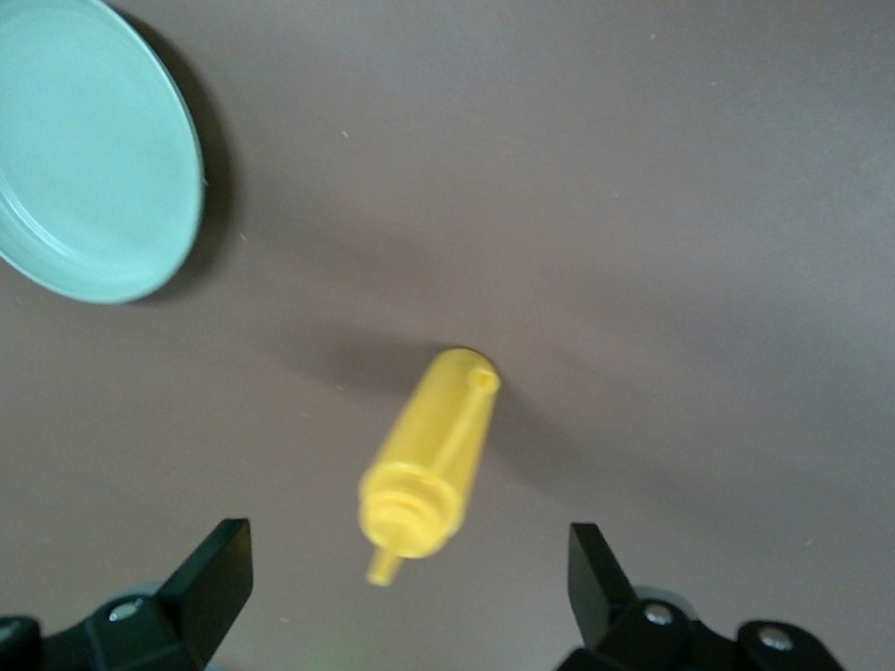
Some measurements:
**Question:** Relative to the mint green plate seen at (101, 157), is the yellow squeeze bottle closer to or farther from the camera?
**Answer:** Closer.

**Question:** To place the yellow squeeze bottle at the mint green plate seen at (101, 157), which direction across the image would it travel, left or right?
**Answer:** Left.

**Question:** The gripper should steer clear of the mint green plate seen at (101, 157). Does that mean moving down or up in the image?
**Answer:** Down.

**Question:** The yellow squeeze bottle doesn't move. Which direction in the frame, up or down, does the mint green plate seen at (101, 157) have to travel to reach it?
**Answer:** Down.

